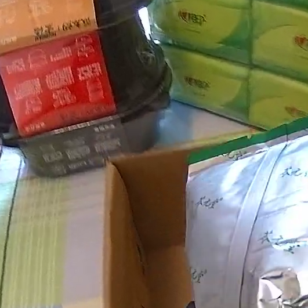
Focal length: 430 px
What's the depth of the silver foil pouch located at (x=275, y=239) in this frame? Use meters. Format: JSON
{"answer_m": 0.119}
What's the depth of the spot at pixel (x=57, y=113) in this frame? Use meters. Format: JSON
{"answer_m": 0.418}
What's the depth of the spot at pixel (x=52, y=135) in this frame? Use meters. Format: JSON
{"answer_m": 0.435}
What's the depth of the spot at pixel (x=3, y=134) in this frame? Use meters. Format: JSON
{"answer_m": 0.429}
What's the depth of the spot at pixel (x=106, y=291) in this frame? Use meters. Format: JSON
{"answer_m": 0.250}
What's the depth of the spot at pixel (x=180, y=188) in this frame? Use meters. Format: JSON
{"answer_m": 0.346}
